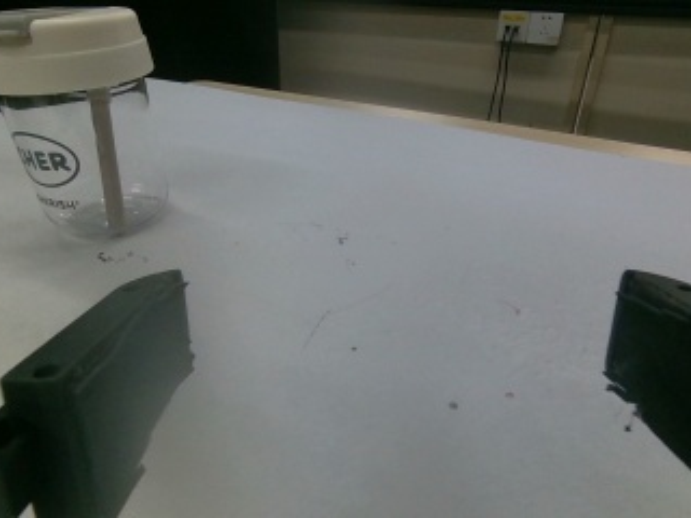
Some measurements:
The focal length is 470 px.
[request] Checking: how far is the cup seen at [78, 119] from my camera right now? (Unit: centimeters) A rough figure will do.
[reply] 23 cm.
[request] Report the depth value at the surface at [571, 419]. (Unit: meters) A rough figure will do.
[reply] 0.16 m, roughly.
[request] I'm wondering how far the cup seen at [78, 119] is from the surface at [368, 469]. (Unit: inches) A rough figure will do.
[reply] Straight line: 8 in.
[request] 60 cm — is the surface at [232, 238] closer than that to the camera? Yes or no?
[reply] Yes.
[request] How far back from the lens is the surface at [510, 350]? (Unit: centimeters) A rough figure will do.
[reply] About 19 cm.
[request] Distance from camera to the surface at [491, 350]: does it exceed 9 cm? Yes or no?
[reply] Yes.
